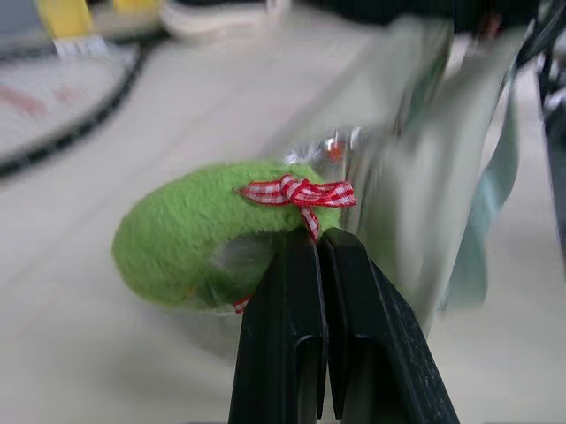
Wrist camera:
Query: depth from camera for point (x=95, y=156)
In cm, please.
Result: 34.0
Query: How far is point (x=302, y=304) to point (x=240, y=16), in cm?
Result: 60.6
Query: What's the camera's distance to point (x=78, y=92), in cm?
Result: 41.1
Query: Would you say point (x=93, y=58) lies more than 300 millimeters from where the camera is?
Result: yes
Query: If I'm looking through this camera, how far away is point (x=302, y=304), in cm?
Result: 6.4
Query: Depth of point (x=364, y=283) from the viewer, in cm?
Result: 6.9
